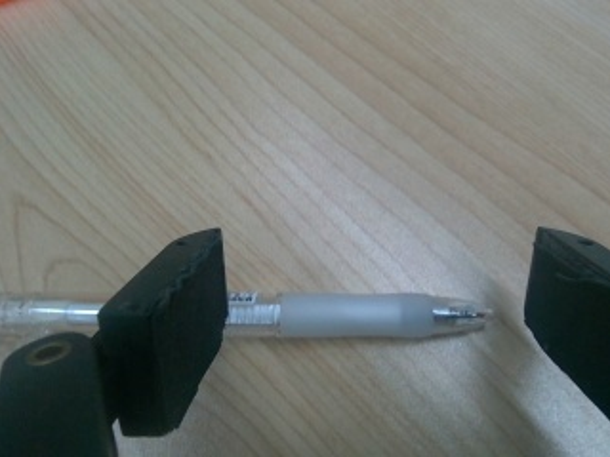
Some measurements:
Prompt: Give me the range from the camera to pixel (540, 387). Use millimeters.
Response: I'd say 100 millimeters.

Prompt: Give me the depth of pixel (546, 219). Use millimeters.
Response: 117 millimeters.

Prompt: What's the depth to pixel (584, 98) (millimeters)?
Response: Around 133 millimeters.

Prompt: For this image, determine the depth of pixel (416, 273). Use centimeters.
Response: It's roughly 11.7 centimeters from the lens.

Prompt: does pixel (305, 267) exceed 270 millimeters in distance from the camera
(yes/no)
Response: no

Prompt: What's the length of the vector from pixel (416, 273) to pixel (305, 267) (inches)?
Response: About 1.3 inches.

